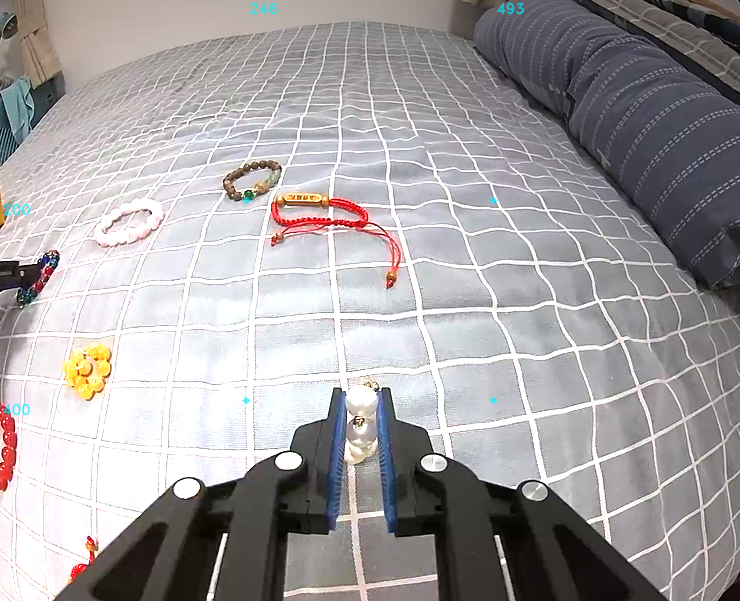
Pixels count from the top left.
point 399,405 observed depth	16.0 cm
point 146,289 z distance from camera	19.1 cm
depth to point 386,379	16.8 cm
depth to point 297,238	22.5 cm
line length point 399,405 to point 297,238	13.5 cm
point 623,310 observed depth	19.8 cm
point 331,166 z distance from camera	29.5 cm
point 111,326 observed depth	17.0 cm
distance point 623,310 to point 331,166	28.5 cm
